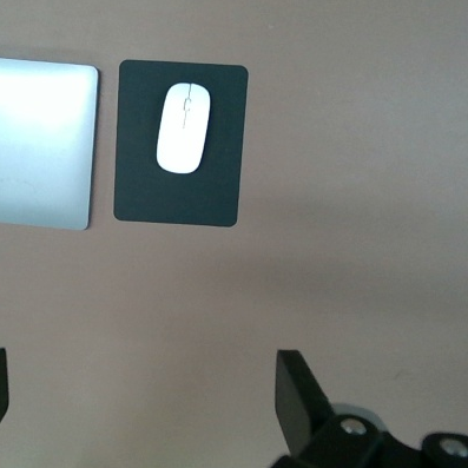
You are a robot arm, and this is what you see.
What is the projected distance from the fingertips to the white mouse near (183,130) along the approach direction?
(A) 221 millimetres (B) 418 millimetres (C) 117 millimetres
B
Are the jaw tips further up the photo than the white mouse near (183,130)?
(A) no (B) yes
A
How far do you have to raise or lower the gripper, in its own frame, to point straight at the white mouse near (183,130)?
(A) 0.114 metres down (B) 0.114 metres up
B
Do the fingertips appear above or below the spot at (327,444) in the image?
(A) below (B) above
B
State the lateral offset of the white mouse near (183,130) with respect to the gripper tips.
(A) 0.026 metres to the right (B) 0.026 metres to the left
A
